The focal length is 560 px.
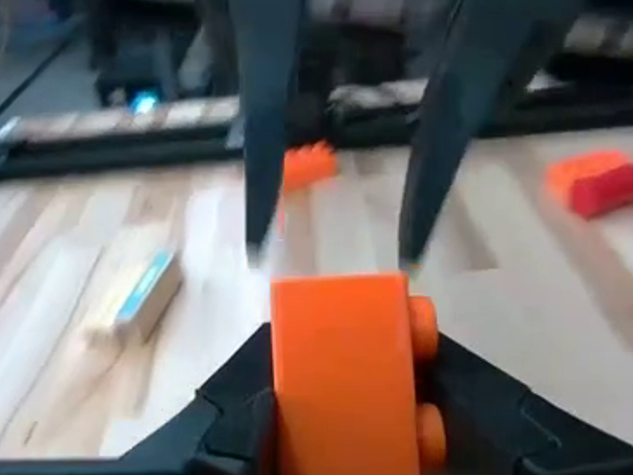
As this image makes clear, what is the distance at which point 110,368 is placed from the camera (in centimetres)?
35.6

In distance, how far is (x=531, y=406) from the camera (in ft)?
0.23

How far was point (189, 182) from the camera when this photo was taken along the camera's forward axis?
562 millimetres

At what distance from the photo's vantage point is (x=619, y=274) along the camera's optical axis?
0.40m

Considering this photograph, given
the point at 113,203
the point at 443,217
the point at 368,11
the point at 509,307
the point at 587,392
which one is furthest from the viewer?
the point at 113,203

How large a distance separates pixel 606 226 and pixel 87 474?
48.6cm

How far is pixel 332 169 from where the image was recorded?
549mm

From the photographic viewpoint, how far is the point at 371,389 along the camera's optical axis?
0.244 ft

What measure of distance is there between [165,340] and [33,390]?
8.7cm

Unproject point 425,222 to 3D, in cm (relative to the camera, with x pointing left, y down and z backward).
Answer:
(-2.8, -0.4, -14.5)

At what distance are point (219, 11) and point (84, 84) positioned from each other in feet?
12.47

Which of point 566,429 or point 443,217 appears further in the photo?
point 443,217

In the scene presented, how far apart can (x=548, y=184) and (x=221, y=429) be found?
1.640 ft

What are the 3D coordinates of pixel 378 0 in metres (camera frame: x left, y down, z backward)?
(-0.018, -0.071, -0.170)

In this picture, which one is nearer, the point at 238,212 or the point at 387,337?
the point at 387,337

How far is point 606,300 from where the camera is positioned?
0.38 m

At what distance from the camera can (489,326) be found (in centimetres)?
36.9

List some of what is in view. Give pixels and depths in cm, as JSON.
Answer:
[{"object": "orange block", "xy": [340, 390], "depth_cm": 7.4}]
